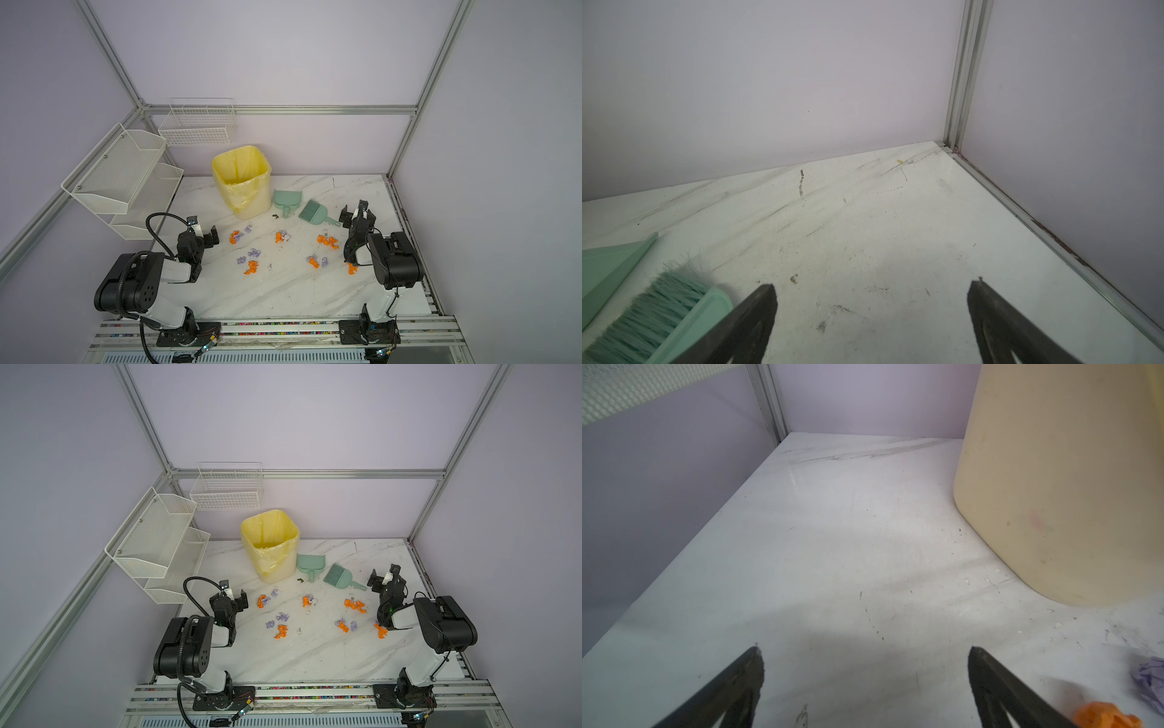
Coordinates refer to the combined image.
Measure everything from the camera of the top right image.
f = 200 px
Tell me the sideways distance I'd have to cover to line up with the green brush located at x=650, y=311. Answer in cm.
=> Best guess: 20.1 cm left.
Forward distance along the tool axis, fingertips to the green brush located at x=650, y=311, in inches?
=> 2.2 in.
